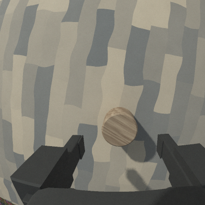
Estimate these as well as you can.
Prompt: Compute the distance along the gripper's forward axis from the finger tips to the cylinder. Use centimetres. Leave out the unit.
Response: 2

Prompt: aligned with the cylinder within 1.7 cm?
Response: yes

